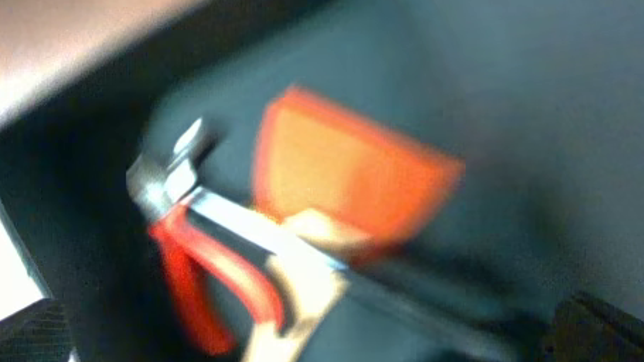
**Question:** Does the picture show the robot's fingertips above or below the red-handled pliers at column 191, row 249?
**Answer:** below

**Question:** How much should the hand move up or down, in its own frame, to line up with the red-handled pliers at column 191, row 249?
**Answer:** down by 62 millimetres

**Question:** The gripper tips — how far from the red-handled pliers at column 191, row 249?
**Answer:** 144 millimetres

